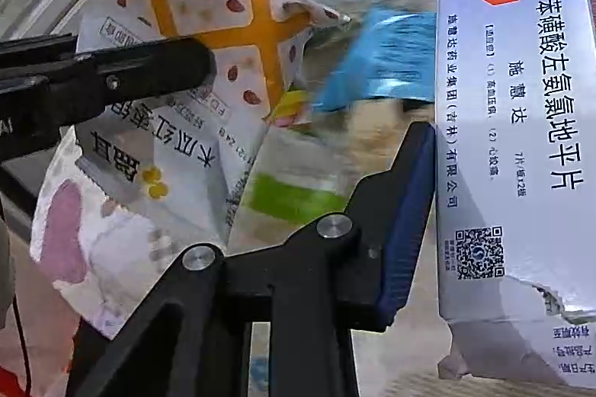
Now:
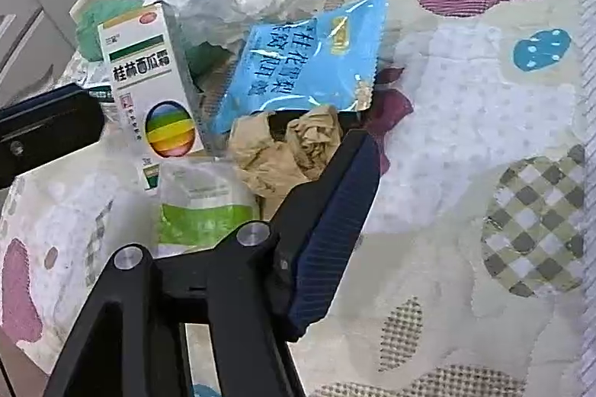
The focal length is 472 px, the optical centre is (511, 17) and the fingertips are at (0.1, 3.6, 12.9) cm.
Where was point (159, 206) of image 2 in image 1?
[254, 174]
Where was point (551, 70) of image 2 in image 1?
out of view
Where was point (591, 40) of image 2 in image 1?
out of view
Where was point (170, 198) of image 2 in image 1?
[267, 168]
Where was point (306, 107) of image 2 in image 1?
[430, 98]
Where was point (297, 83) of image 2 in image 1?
[421, 73]
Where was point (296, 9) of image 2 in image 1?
out of view
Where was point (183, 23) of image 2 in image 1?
out of view
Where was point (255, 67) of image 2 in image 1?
[375, 51]
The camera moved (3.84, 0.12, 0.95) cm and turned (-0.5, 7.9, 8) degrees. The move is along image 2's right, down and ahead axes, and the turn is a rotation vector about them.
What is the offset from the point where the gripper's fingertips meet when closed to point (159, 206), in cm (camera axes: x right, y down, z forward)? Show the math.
In image 1: (254, 174)
Lens distortion: too large to triangulate
Estimated depth ≈ 18.1 cm
Right of the camera ≈ -18.5 cm
Down from the camera ≈ 10.0 cm
From the fingertips = (right, down, depth) − fingertips = (-18.5, 10.0, 18.1) − (0.1, 3.6, 12.9) = (-18.6, 6.4, 5.2) cm
Would closing now pinch that exact spot? no
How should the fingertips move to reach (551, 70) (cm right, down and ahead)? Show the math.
In image 1: out of view, so can't triangulate
Estimated depth ≈ 25.9 cm
Right of the camera = (x − centre x) × depth / focal length = (551 − 511) × 25.9 / 472 = 2.2 cm
Down from the camera = (y − centre y) × depth / focal length = (70 − 17) × 25.9 / 472 = 2.9 cm
From the fingertips = (right, down, depth) − fingertips = (2.2, 2.9, 25.9) − (0.1, 3.6, 12.9) = (2.1, -0.7, 13.0) cm
Would closing now pinch that exact spot? no
